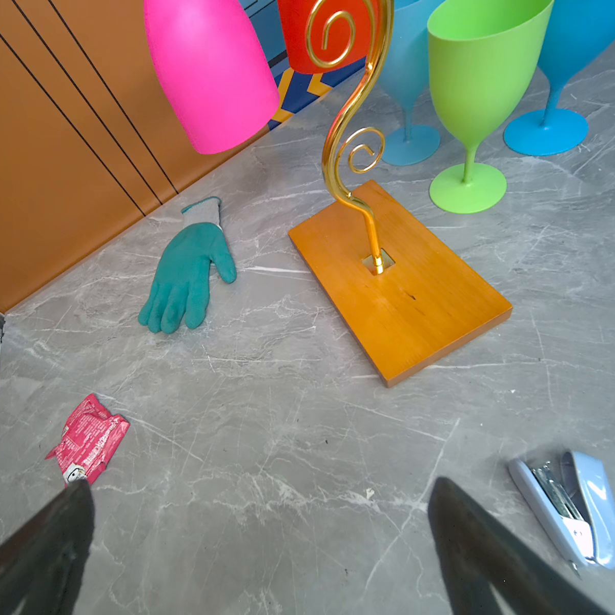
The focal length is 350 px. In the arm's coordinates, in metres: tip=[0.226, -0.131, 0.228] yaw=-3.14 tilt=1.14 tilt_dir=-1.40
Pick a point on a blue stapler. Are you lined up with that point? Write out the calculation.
Blue stapler: pixel (573, 505)
Where the gripper would land if it went straight down: (358, 550)
Gap right in the picture ≈ 0.137 m
Gap up in the picture ≈ 0.017 m
Picture right, in the arm's axes = (cos(yaw), sin(yaw)) = (cos(-3.14), sin(-3.14)) = (-1.000, -0.002)
Picture up, in the arm's axes = (-sin(yaw), cos(yaw)) = (0.002, -1.000)
Move = gap right × picture right + gap up × picture up = 0.137 × (-1.000, -0.002) + 0.017 × (0.002, -1.000) = (-0.137, -0.017) m
Target = tip + move = (0.226, -0.131) + (-0.137, -0.017) = (0.089, -0.148) m
Length of the move = √((-0.137)² + (-0.017)²) = 0.138 m
Lined up (within 0.02 m)? 0.138 ≥ 0.02, so no
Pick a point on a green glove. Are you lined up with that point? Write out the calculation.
Green glove: pixel (180, 287)
Where the gripper would land if it went straight down: (358, 550)
Gap right in the picture ≈ -0.181 m
Gap up in the picture ≈ 0.271 m
Picture right, in the arm's axes = (cos(yaw), sin(yaw)) = (cos(-3.14), sin(-3.14)) = (-1.000, -0.002)
Picture up, in the arm's axes = (-sin(yaw), cos(yaw)) = (0.002, -1.000)
Move = gap right × picture right + gap up × picture up = -0.181 × (-1.000, -0.002) + 0.271 × (0.002, -1.000) = (0.182, -0.271) m
Target = tip + move = (0.226, -0.131) + (0.182, -0.271) = (0.408, -0.402) m
Length of the move = √(0.182² + (-0.271)²) = 0.326 m
Lined up (within 0.02 m)? 0.326 ≥ 0.02, so no
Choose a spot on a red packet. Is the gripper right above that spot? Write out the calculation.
Red packet: pixel (95, 430)
Where the gripper would land if it went straight down: (358, 550)
Gap right in the picture ≈ -0.271 m
Gap up in the picture ≈ 0.111 m
Picture right, in the arm's axes = (cos(yaw), sin(yaw)) = (cos(-3.14), sin(-3.14)) = (-1.000, -0.002)
Picture up, in the arm's axes = (-sin(yaw), cos(yaw)) = (0.002, -1.000)
Move = gap right × picture right + gap up × picture up = -0.271 × (-1.000, -0.002) + 0.111 × (0.002, -1.000) = (0.271, -0.110) m
Target = tip + move = (0.226, -0.131) + (0.271, -0.110) = (0.497, -0.241) m
Length of the move = √(0.271² + (-0.110)²) = 0.292 m
Lined up (within 0.02 m)? 0.292 ≥ 0.02, so no
